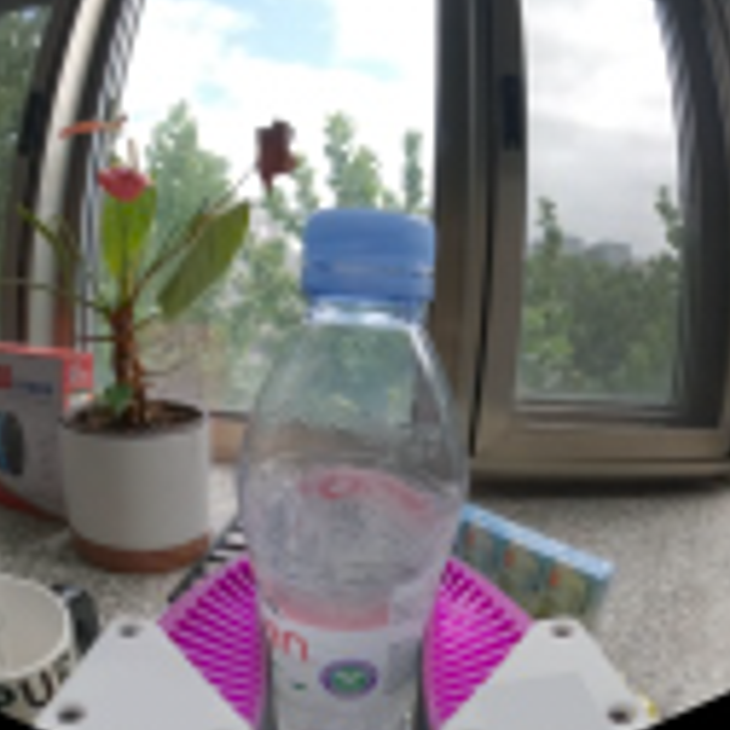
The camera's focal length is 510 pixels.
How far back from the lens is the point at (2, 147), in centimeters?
77.7 centimeters.
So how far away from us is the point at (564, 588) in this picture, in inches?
14.7 inches.
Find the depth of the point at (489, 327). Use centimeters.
72.7 centimeters.
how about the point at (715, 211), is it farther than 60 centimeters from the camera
Yes.
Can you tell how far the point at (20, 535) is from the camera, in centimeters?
46.3 centimeters.
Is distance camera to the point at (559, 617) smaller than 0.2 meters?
No.
